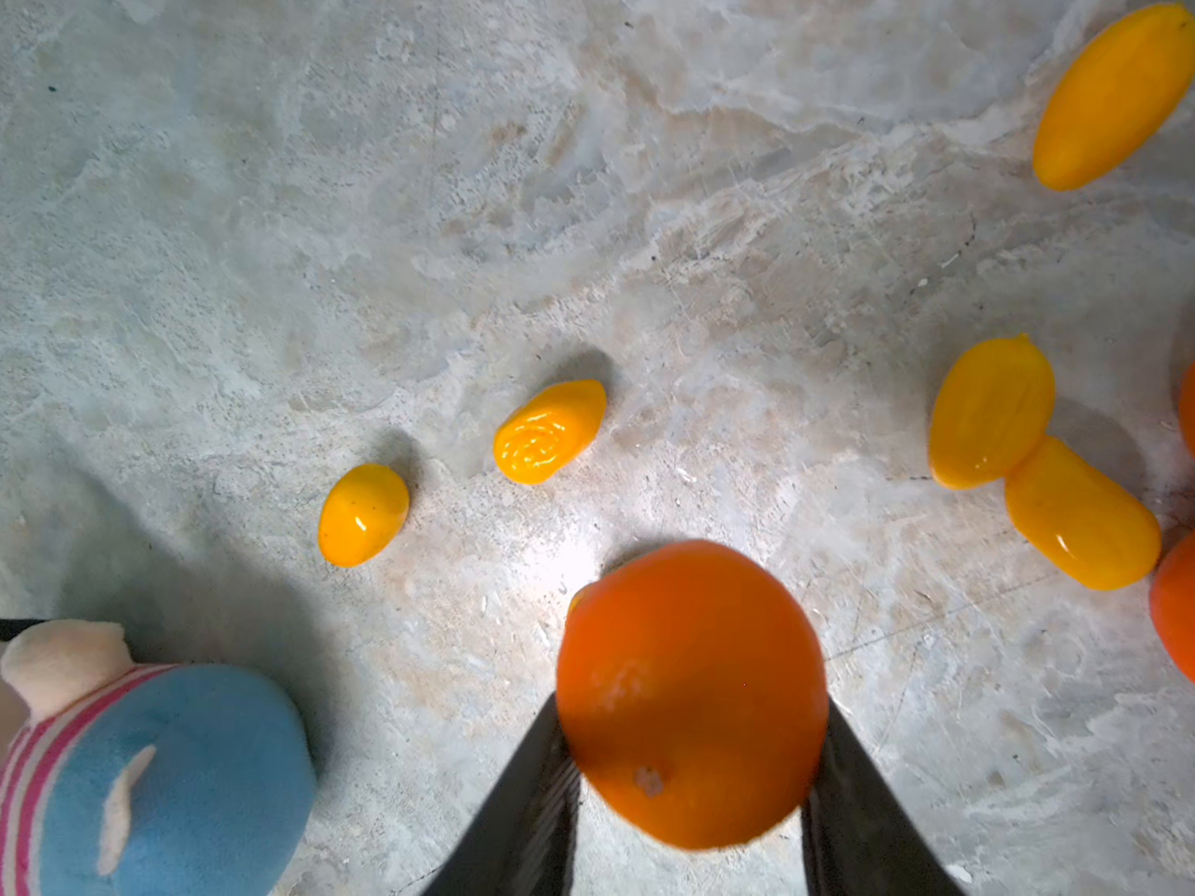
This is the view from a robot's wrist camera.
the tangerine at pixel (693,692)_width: 3.8cm
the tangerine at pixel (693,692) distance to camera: 7.0cm
